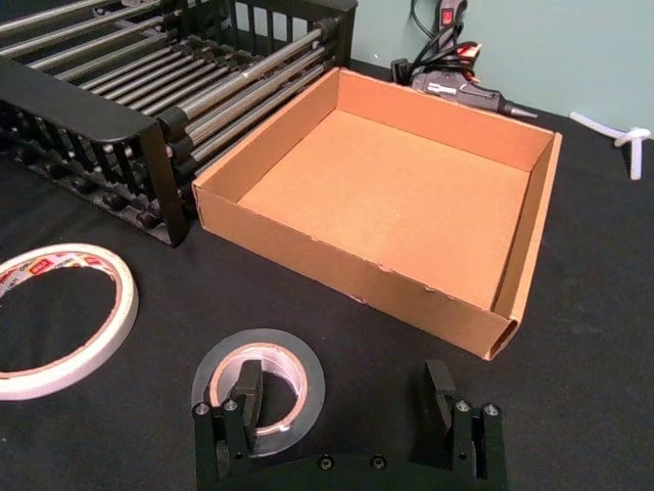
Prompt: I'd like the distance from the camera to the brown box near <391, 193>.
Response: 31 centimetres

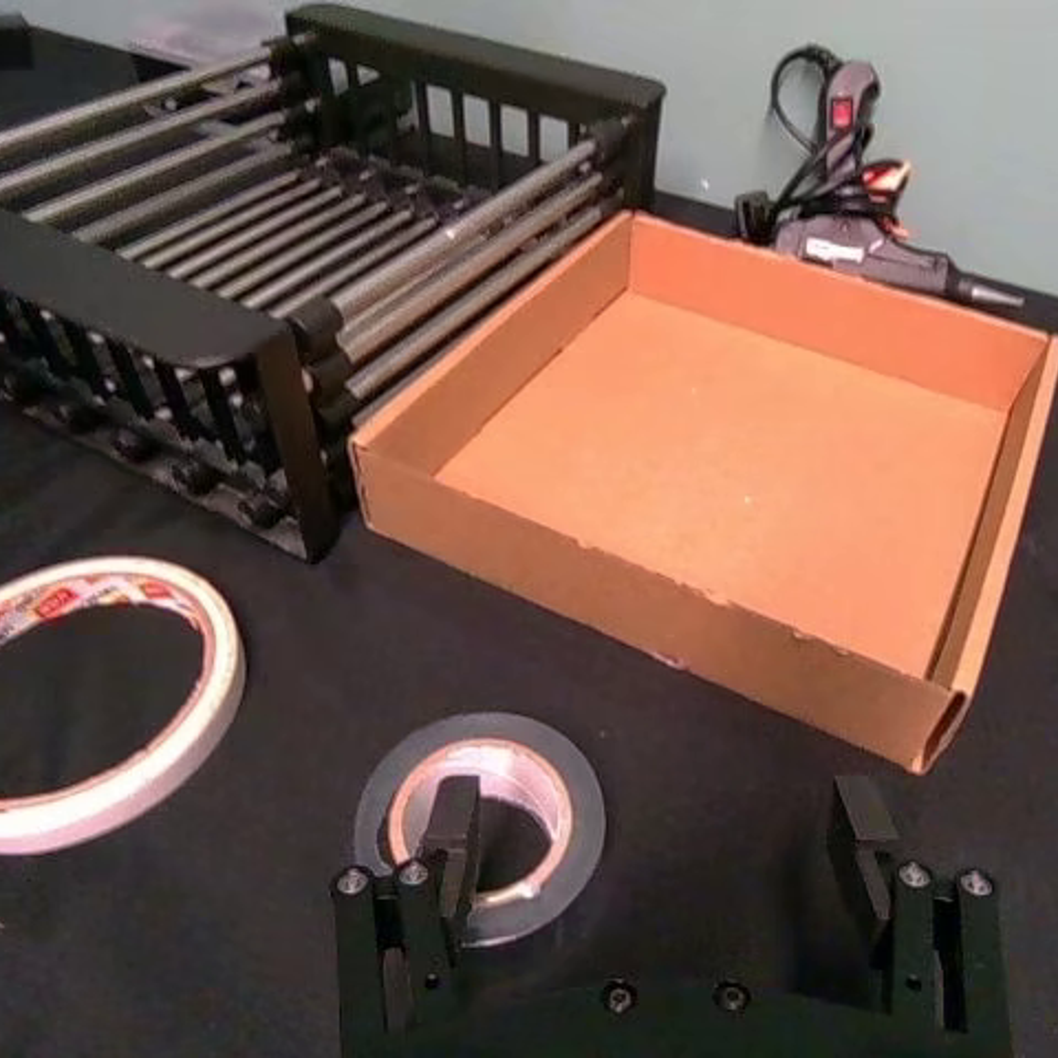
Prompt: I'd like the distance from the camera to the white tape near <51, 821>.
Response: 22 centimetres

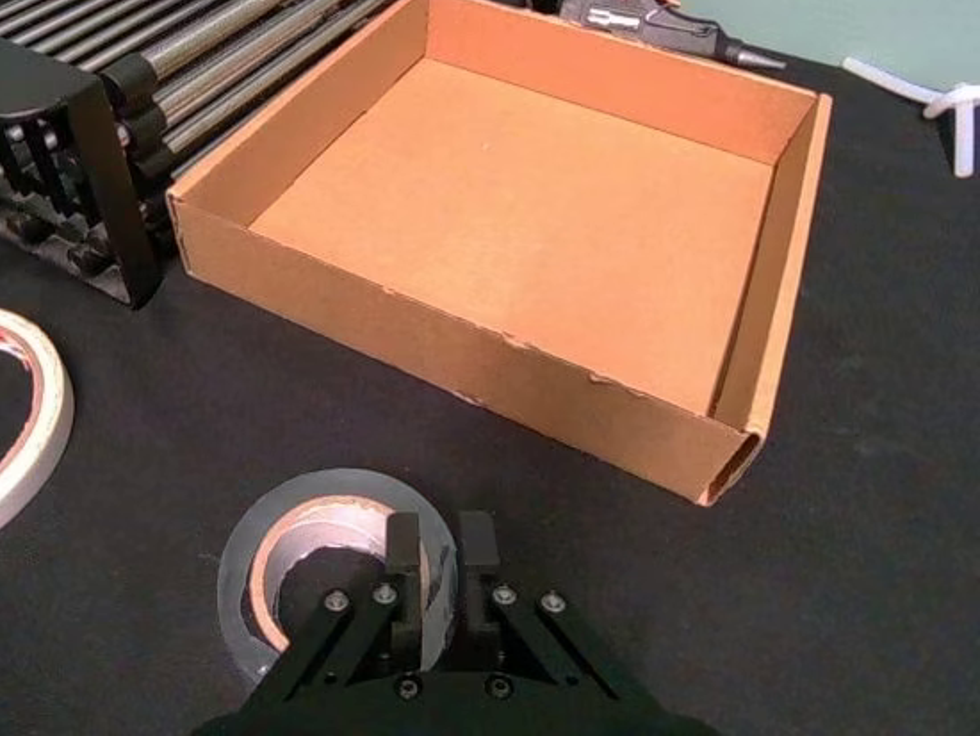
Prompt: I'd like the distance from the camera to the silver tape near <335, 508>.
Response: 19 centimetres

